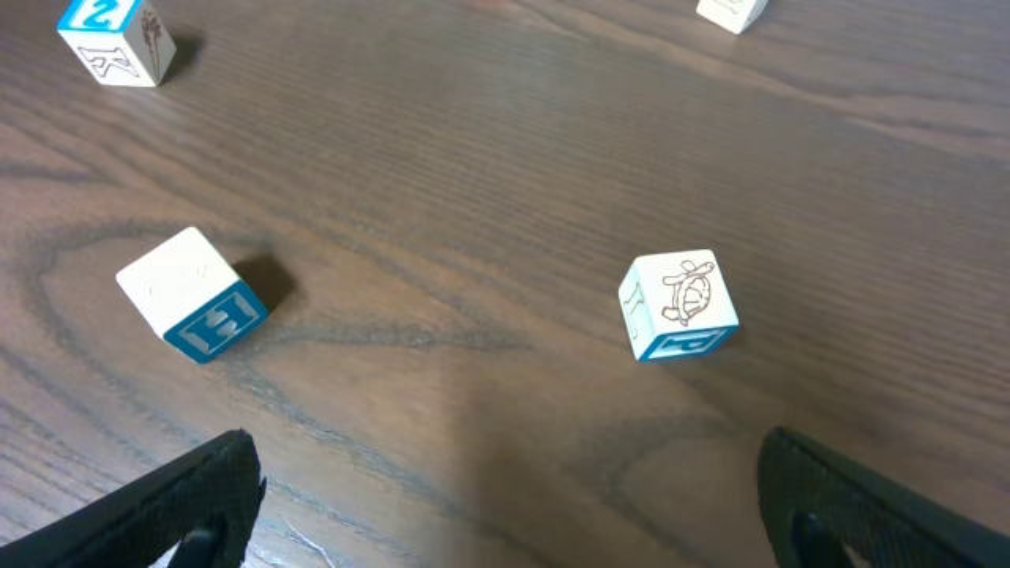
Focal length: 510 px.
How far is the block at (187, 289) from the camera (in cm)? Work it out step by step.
Physical size ~ 4.1 cm
Edge pixels: (156, 248), (228, 344)
Apparent size = sqrt((228 - 156)**2 + (344 - 248)**2) = 120 px
Distance from the camera = focal length * physical size / apparent size = 510 * 4.1 / 120 = 17.4 cm
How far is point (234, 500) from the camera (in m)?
0.091
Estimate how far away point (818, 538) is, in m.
0.074
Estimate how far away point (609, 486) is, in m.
0.174
